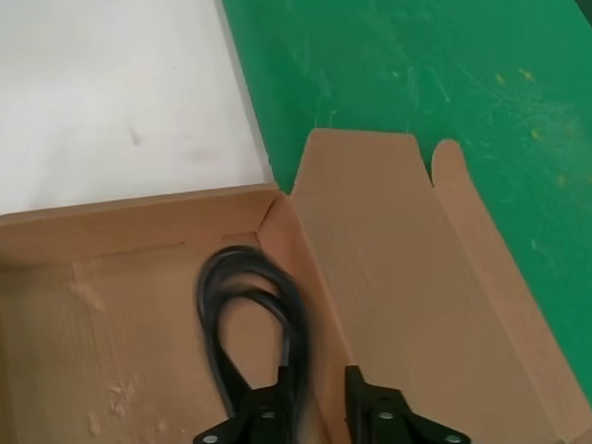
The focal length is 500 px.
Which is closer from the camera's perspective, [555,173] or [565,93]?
[555,173]

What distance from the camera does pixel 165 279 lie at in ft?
1.088

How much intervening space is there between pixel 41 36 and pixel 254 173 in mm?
197

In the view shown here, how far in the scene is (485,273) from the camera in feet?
1.412

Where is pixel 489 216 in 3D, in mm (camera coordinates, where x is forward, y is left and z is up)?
(467, -182, 6)

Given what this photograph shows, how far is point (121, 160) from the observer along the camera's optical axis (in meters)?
0.361

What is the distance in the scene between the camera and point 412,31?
22.06 inches

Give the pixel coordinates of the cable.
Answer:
[248,324]

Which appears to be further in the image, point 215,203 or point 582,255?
point 582,255

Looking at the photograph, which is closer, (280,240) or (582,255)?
(280,240)

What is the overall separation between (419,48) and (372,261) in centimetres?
30.5

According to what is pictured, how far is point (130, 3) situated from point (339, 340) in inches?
13.41

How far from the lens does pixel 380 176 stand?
1.311 feet

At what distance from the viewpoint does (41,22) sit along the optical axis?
386 millimetres

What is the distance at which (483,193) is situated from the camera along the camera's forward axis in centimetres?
48.1

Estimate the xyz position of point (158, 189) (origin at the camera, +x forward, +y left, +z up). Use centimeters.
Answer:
(36.2, 10.0, 2.4)

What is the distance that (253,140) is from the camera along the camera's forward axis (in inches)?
16.40

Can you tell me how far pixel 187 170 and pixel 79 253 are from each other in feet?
0.347
